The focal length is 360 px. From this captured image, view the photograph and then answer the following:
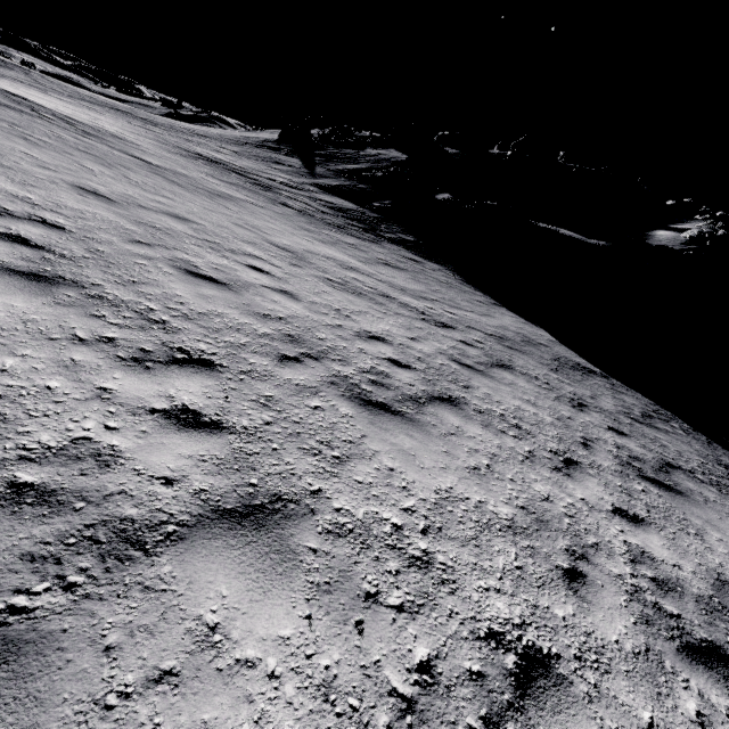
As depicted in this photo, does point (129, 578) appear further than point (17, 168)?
No

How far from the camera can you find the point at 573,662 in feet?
8.99

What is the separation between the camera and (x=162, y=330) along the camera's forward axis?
14.7 ft

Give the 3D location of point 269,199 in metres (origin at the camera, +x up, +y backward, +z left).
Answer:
(8.33, -18.45, 4.82)

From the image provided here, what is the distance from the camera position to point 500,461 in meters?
5.07

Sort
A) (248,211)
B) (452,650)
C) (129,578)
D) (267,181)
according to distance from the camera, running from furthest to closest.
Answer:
(267,181) → (248,211) → (452,650) → (129,578)

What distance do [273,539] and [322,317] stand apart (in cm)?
525

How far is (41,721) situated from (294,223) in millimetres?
16616

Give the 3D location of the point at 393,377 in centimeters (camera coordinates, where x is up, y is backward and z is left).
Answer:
(-22, -614, -49)

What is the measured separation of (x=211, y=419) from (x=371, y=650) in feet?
7.52

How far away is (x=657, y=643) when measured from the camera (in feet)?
10.7

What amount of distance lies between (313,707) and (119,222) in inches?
333

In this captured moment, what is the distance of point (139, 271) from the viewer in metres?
5.72

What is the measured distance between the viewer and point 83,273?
16.1 feet

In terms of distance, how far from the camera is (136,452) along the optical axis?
110 inches

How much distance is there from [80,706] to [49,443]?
5.52ft

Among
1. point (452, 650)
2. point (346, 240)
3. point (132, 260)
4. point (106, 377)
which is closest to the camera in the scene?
point (452, 650)

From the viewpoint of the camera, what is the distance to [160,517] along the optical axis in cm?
242

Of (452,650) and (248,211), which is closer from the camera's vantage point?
(452,650)

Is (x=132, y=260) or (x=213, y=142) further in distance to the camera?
(x=213, y=142)

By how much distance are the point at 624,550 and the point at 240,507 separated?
4.51 m

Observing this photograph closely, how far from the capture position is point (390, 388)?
569 centimetres

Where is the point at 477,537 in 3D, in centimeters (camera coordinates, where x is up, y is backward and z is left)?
(-167, -353, -110)
